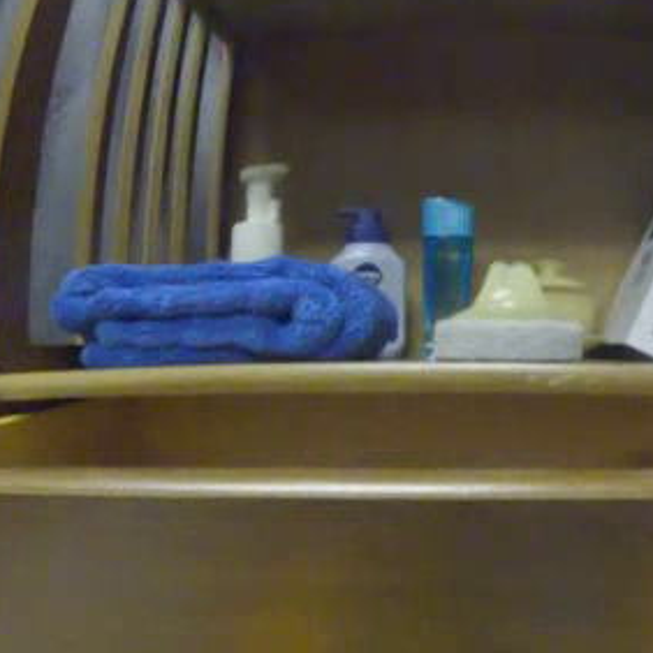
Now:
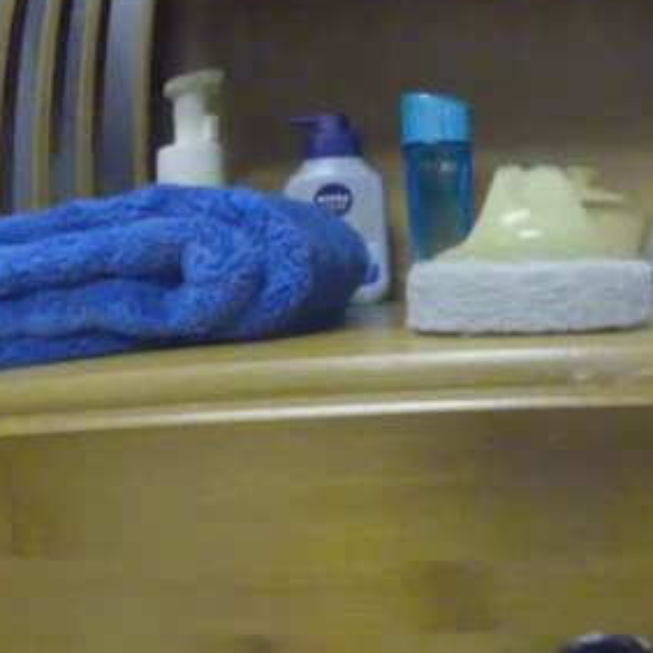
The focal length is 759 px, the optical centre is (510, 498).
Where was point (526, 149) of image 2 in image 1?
[514, 244]
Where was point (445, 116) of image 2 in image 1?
[455, 217]
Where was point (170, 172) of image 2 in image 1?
[242, 243]
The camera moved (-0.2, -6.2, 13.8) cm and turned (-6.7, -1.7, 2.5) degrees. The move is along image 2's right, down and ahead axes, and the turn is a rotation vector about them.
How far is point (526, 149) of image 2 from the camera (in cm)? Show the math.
Same point in image 1: (514, 244)
Lens distortion: too large to triangulate
Estimated depth ≈ 46.6 cm
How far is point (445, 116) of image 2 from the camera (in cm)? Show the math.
Same point in image 1: (455, 217)
Lens distortion: too large to triangulate
Estimated depth ≈ 37.7 cm
